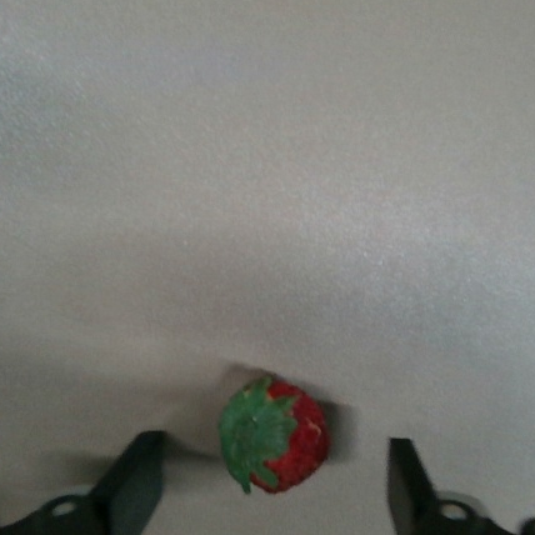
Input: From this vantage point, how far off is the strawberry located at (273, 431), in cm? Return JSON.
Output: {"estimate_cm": 14.0}
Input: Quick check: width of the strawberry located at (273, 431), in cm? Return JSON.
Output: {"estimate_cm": 3.2}
